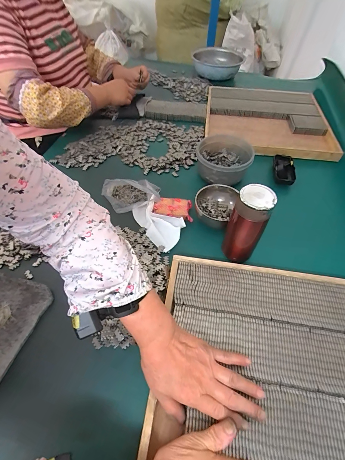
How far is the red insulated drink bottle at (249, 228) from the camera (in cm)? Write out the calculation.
Edge pixels: (264, 185), (229, 260)
Physical size ≈ 15.1 cm
Size in the image = √((264 - 229)² + (260 - 185)²) = 83 px
Focal length ≈ 230 px
Distance = focal length × physical size / size in the image = 230 × 15.1 / 83 = 41.8 cm
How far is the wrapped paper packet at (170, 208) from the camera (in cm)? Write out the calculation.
Edge pixels: (152, 209), (193, 220)
Physical size ≈ 9.9 cm
Size in the image = √((193 - 152)² + (220 - 209)²) = 42 px
Distance = focal length × physical size / size in the image = 230 × 9.9 / 42 = 54.2 cm
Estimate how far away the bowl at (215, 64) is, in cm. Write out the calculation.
Edge pixels: (192, 56), (244, 61)
Physical size ≈ 24.5 cm
Size in the image = √((244 - 192)² + (61 - 56)²) = 52 px
Distance = focal length × physical size / size in the image = 230 × 24.5 / 52 = 108.4 cm
